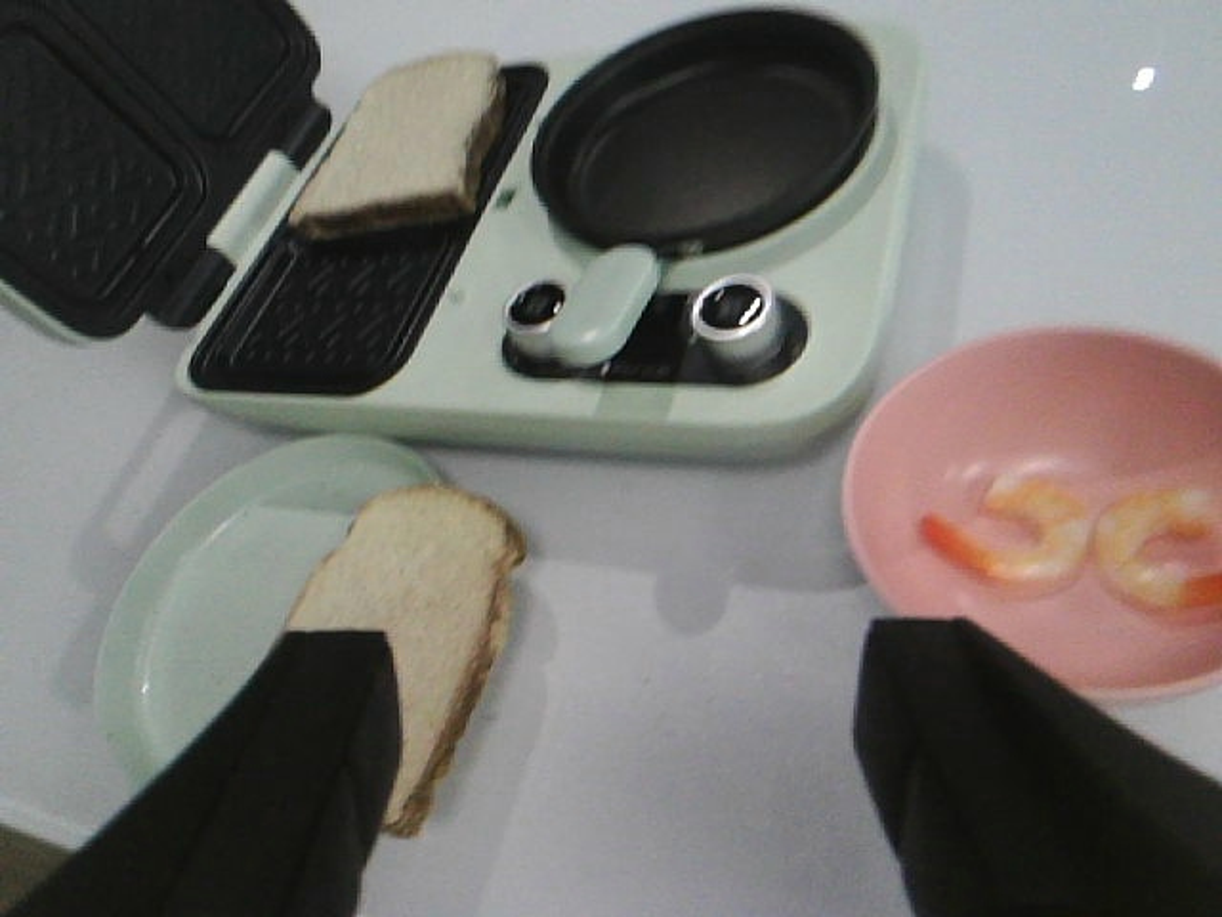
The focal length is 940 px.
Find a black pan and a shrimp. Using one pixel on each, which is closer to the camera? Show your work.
Black pan: pixel (718, 125), depth: about 45.6 cm
Shrimp: pixel (1135, 520), depth: about 31.7 cm
Depths: 31.7 < 45.6
Closer to the camera: shrimp
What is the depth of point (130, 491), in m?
0.537
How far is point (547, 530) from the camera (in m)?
0.421
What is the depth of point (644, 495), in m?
0.413
